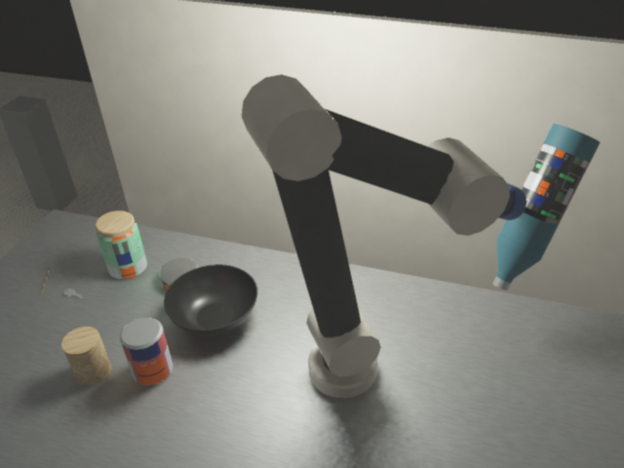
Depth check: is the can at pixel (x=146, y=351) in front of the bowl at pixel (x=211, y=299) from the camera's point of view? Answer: Yes
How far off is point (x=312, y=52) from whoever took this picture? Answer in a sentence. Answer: The range from the camera to point (x=312, y=52) is 1.40 m.
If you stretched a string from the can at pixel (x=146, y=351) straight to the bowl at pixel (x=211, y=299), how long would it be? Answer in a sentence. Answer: The estimated distance from the bowl at pixel (x=211, y=299) to the can at pixel (x=146, y=351) is 0.24 m.
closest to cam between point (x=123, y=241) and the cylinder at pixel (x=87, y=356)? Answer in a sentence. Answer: Weighing point (x=123, y=241) against the cylinder at pixel (x=87, y=356) for camera distance, the nearer is the cylinder at pixel (x=87, y=356).
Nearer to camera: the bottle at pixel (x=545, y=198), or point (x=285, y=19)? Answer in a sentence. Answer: In the depth comparison of the bottle at pixel (x=545, y=198) and point (x=285, y=19), the closer one is the bottle at pixel (x=545, y=198).
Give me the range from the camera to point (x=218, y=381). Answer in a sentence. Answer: Relative to the camera, point (x=218, y=381) sits at a depth of 1.14 m.
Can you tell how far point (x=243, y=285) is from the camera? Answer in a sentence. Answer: The camera sees point (x=243, y=285) at a depth of 1.28 m.
